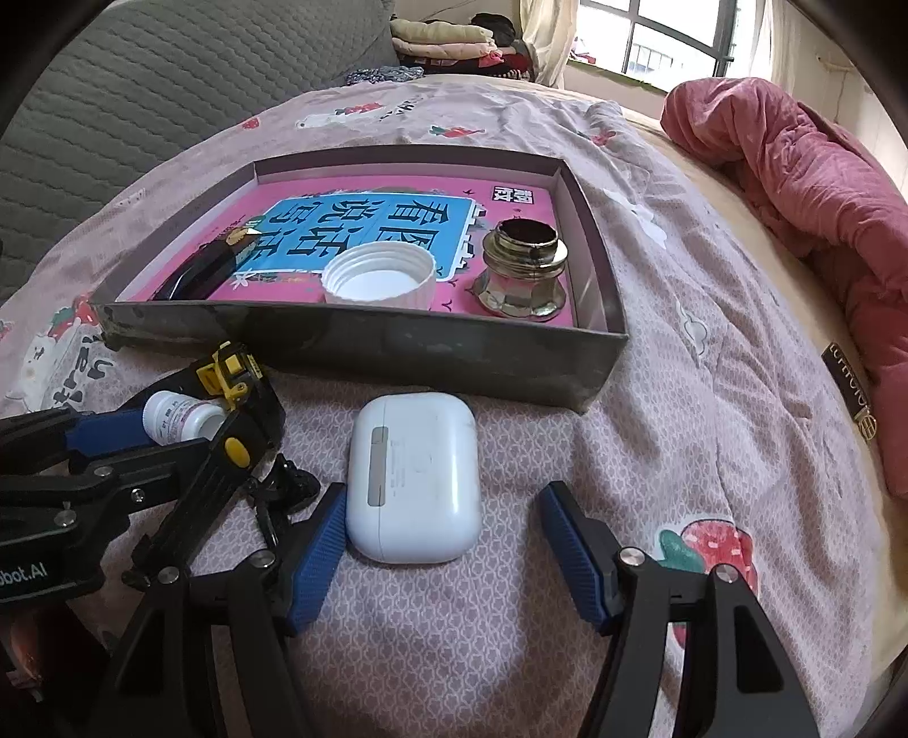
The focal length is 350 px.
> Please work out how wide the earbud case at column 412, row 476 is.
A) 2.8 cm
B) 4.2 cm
B
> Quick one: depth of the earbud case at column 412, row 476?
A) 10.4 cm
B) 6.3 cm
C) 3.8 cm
A
